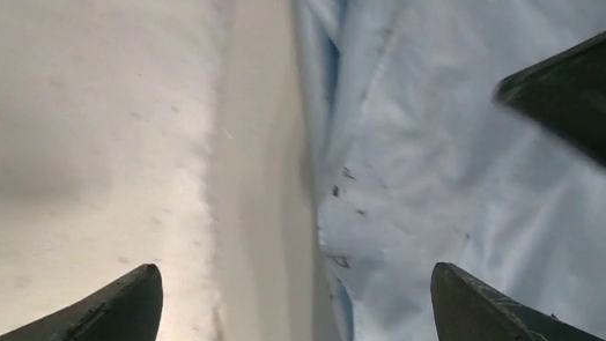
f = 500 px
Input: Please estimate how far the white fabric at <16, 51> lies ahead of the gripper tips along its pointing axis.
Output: about 17.1 centimeters
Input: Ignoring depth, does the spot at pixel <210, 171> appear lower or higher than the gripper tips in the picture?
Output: higher
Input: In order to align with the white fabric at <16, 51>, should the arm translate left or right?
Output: left
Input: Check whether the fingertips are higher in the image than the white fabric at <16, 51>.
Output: no
